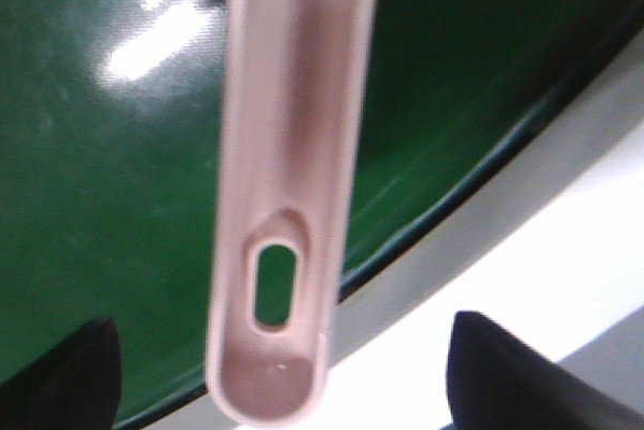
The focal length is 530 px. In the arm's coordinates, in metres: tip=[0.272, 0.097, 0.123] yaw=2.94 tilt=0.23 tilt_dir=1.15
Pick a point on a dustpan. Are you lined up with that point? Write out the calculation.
Dustpan: at (283, 144)
Spot straight below the gripper: (288, 290)
Gap right in the image ≈ -0.003 m
Gap up in the image ≈ 0.035 m
Image right, in the arm's axes = (cos(yaw), sin(yaw)) = (cos(2.94), sin(2.94)) = (-0.980, 0.200)
Image up, in the arm's axes = (-sin(yaw), cos(yaw)) = (-0.200, -0.980)
Move = gap right × image right + gap up × image up = -0.003 × (-0.980, 0.200) + 0.035 × (-0.200, -0.980) = (-0.004, -0.035) m
New position = tip + move = (0.272, 0.097) + (-0.004, -0.035) = (0.268, 0.062) m
Distance to move = √((-0.004)² + (-0.035)²) = 0.035 m
Lined up (within 0.02 m)? 0.035 ≥ 0.02, so no
